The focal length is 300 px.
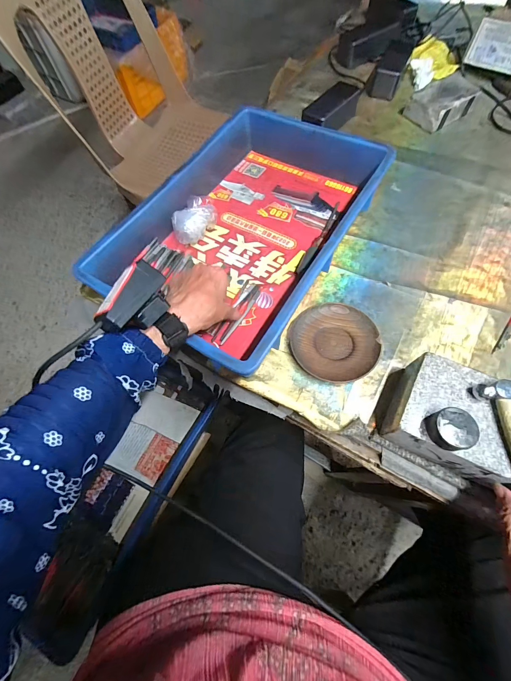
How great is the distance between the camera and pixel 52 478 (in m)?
0.220

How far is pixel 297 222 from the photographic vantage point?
1.632 feet

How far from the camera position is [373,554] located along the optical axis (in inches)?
30.21

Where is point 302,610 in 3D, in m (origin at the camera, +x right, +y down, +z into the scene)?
(0.045, 0.260, 0.287)

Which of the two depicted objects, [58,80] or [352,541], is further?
[58,80]

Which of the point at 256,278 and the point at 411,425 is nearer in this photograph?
the point at 411,425

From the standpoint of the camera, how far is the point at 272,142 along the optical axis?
0.555 metres

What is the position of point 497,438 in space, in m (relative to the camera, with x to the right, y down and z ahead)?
(0.236, 0.096, 0.290)

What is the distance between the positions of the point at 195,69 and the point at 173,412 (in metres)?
1.875

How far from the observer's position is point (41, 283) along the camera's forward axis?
114.1 centimetres

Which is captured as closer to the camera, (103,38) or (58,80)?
(103,38)

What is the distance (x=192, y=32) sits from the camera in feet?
6.589

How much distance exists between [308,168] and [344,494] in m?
0.806

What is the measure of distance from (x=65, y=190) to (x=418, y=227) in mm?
1525

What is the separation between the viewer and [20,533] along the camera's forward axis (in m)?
0.193

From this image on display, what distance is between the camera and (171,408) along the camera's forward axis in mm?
608

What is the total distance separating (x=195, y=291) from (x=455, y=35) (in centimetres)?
96.6

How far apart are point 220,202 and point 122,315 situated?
1.186 ft

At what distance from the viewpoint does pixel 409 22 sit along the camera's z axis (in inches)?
29.23

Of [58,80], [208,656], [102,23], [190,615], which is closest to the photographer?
[208,656]

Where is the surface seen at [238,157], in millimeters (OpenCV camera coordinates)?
(-34, -353, 573)

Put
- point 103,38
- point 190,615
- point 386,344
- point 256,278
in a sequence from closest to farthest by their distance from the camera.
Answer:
point 190,615, point 386,344, point 256,278, point 103,38

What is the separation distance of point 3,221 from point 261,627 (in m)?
1.721
